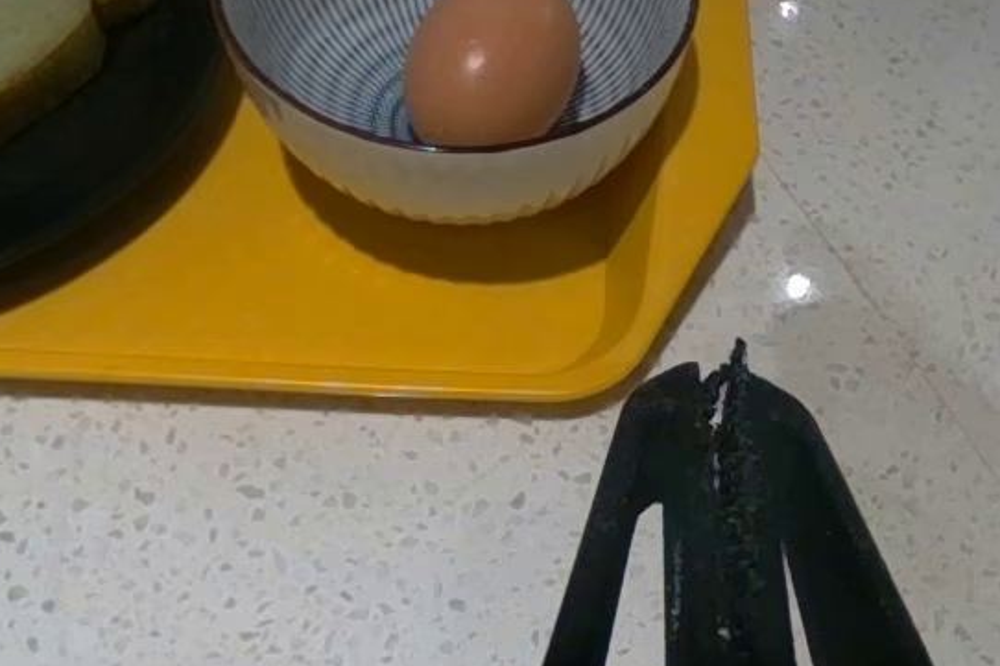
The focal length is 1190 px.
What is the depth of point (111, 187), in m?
0.296
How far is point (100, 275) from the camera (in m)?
0.305
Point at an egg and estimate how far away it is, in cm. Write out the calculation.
Position in the image: (495, 43)
Edges: (406, 56), (580, 56)
Size in pixels = 580 − 406 = 174 px
Real size ≈ 4.3 cm
Distance from the camera = focal length × real size ÷ size in pixels = 1190 × 4.3 ÷ 174 = 29.4 cm
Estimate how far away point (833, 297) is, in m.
0.320
